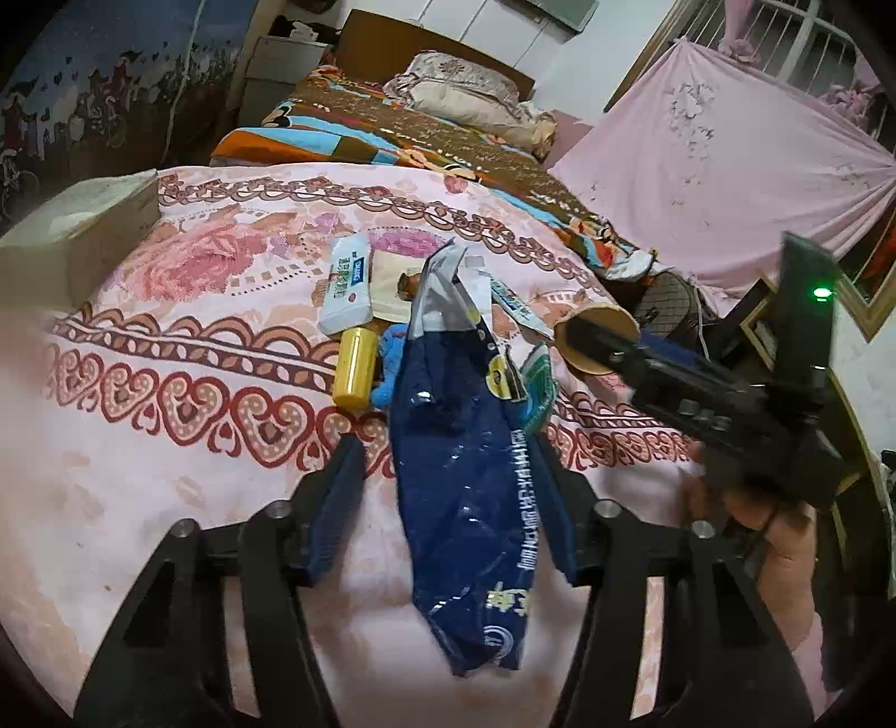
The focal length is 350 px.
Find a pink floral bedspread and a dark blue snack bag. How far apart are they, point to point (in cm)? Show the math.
Pink floral bedspread: pixel (185, 385), depth ≈ 10.1 cm
Dark blue snack bag: pixel (458, 441), depth ≈ 11.0 cm
Difference across the image ≈ 10.2 cm
Depth difference = 11.0 - 10.1 = 0.9 cm
Distance = √(difference across the image² + depth difference²) = √(10.2² + 0.9²) = 10.2 cm
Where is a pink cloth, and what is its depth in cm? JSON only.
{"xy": [704, 200], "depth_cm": 98.2}
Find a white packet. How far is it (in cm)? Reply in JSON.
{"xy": [346, 307], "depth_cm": 14.0}
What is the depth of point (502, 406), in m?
0.116
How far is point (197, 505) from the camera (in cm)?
7.9
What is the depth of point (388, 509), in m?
0.107
